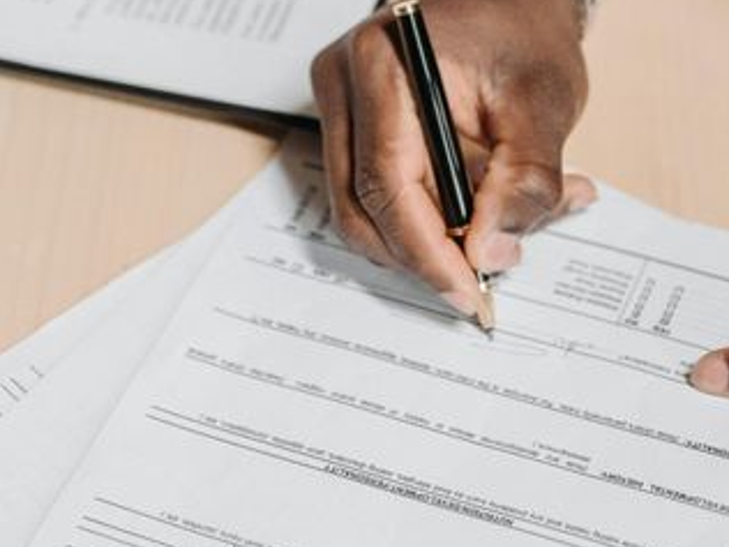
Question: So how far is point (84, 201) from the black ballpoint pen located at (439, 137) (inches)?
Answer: 6 inches.

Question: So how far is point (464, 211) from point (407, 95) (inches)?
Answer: 2 inches.

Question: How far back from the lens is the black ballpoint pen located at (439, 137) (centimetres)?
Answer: 91 centimetres.

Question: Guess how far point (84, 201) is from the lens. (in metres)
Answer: 0.96 metres.

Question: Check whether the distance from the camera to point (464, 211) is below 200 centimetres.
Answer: Yes.

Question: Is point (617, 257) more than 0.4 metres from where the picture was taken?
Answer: Yes.

